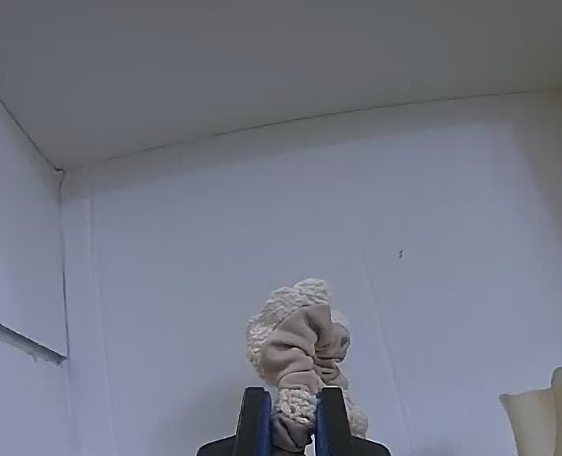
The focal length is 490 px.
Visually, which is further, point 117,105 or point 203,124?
point 203,124

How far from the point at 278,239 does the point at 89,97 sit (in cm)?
11.2

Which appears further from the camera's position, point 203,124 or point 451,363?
point 203,124

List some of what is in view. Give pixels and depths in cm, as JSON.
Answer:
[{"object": "white box", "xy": [337, 242], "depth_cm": 22.6}, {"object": "scrunchie", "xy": [309, 345], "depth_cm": 13.0}]

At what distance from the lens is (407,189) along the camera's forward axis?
236mm

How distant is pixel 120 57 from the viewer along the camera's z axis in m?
0.194

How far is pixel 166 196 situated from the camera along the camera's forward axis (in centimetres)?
24.3

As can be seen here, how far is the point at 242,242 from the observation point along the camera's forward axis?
0.229m

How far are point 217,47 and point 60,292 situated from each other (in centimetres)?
13.7

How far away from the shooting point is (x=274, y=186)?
24.1 centimetres

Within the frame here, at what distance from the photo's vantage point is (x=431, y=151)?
246 millimetres

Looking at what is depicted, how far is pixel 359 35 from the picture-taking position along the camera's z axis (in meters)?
0.211

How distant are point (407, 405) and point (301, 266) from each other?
7.8cm

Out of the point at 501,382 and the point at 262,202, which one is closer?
the point at 501,382

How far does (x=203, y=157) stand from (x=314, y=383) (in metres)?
0.158

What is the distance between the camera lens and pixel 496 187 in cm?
23.5

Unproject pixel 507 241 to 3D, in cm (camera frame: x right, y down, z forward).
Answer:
(11.1, 0.5, 22.2)

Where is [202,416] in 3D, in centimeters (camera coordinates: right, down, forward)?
(-3.4, 8.0, 19.4)
